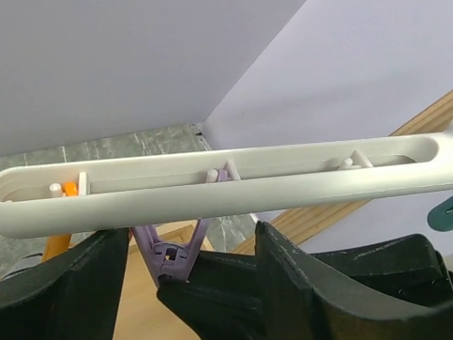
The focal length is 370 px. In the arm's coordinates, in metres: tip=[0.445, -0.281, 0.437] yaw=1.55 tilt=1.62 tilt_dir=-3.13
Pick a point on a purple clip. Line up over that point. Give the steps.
Purple clip: at (173, 252)
Spot straight below the gripper: (191, 227)
Gap right in the picture ≈ 0.006 m (as if seen from straight overhead; perspective puts the point's pixel left of the landing spot)
Gap up in the picture ≈ 0.004 m
Picture right, in the arm's axes = (cos(yaw), sin(yaw)) = (cos(1.55), sin(1.55)) = (0.021, 1.000)
Picture up, in the arm's axes = (-sin(yaw), cos(yaw)) = (-1.000, 0.021)
Move = gap right × picture right + gap up × picture up = 0.006 × (0.021, 1.000) + 0.004 × (-1.000, 0.021) = (-0.004, 0.006) m
Goal = tip + move = (0.445, -0.281) + (-0.004, 0.006) = (0.441, -0.275) m
Distance to move = √((-0.004)² + 0.006²) = 0.007 m
Lined up before the move (within 0.02 m)? 0.007 < 0.02, so yes
